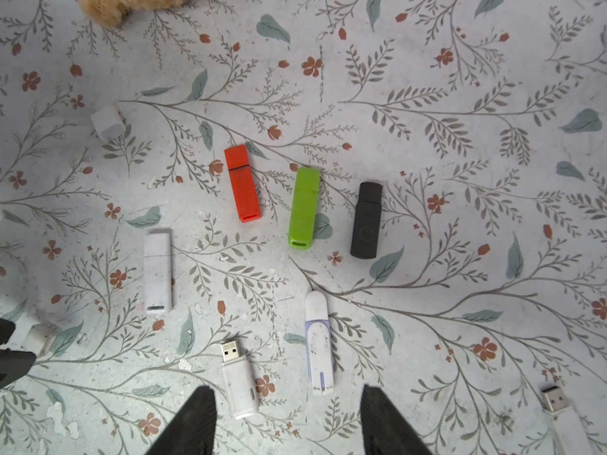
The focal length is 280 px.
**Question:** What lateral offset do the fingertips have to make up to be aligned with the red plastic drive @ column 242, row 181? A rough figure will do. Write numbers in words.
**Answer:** Thirty-seven millimetres to the left

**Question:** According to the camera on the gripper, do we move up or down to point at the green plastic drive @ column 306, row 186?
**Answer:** Up

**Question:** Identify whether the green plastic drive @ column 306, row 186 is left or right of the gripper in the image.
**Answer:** Right

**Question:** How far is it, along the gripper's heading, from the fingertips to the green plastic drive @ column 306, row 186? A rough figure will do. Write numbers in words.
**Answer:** One hundred forty-seven millimetres

